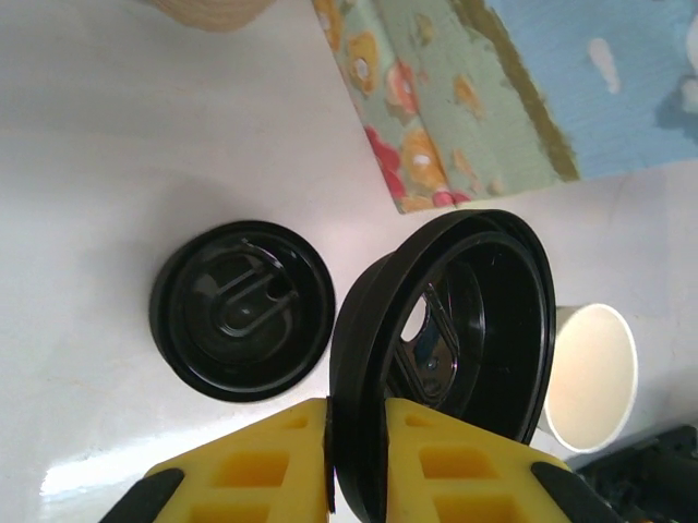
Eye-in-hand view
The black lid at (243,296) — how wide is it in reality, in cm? 8.8 cm, roughly.
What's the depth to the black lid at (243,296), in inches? About 8.7 in.
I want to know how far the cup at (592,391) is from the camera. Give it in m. It's 0.285 m away.
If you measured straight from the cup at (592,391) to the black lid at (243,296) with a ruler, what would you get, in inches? About 9.3 in.
